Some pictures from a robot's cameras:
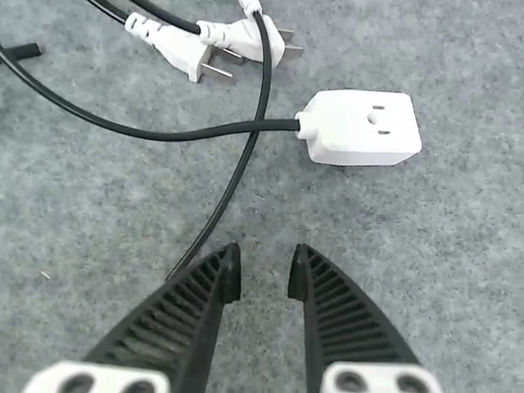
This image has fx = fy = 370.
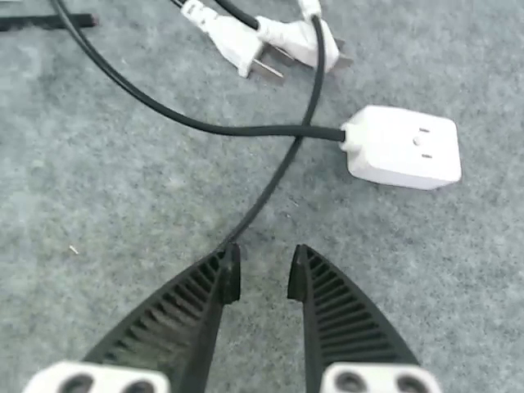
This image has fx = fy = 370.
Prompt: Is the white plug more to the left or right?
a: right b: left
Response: a: right

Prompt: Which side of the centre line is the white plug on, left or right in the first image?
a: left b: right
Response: b: right

